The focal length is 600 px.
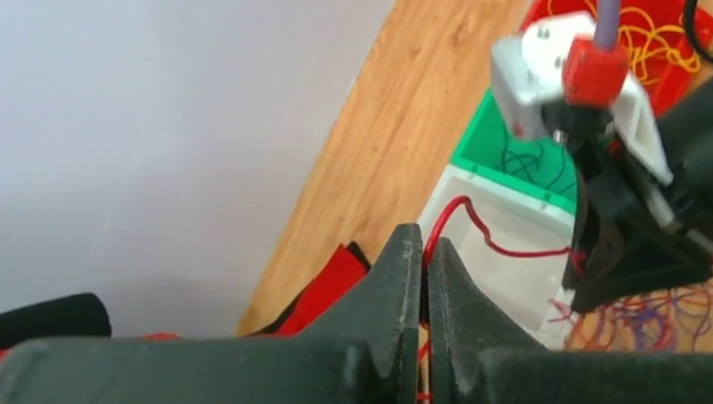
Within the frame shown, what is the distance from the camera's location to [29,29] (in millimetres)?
592

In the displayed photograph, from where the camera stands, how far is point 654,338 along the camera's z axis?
0.514 metres

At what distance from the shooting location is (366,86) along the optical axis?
0.864 meters

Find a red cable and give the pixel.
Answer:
(433, 237)

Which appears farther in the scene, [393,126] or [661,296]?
[393,126]

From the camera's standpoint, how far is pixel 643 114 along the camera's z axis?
0.219m

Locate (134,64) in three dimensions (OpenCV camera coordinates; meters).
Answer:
(-0.237, -0.149, 0.667)

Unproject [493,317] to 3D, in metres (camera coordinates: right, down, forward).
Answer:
(0.021, 0.017, 0.090)

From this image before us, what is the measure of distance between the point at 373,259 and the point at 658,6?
0.430 metres

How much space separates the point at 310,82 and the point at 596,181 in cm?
62.4

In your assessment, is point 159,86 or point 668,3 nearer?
point 668,3

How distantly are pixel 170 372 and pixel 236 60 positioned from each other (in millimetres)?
747

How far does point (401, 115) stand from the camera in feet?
2.629

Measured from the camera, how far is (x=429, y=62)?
80.2cm

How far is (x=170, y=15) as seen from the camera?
0.676 m

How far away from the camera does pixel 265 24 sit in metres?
0.758

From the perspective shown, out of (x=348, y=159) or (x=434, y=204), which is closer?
(x=434, y=204)

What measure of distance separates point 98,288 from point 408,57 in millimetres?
484
